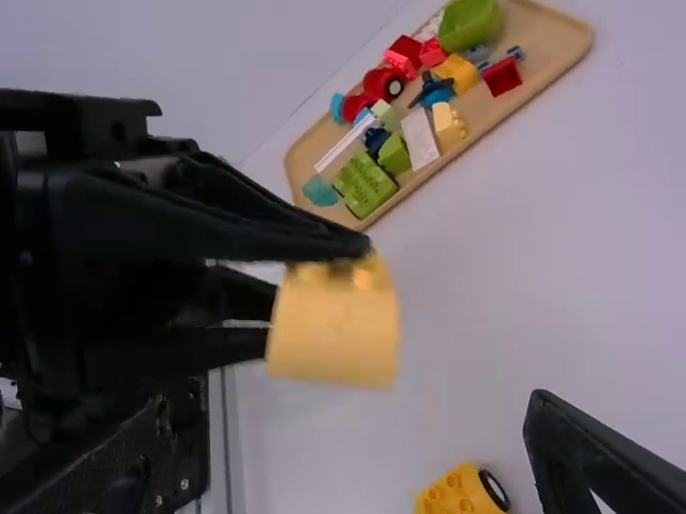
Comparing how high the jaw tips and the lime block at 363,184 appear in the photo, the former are lower.
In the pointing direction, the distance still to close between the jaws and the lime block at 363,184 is 16.3 inches.
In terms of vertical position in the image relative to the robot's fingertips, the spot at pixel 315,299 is further up.
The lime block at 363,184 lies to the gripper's right.
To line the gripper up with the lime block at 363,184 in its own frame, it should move 0.8 inches right and 2.4 inches down.
